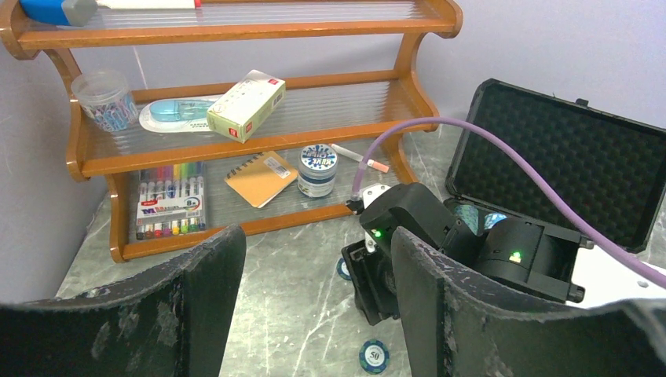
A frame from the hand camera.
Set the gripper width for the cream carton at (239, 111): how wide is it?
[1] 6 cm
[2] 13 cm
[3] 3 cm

1

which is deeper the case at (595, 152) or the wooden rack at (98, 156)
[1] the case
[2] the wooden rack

1

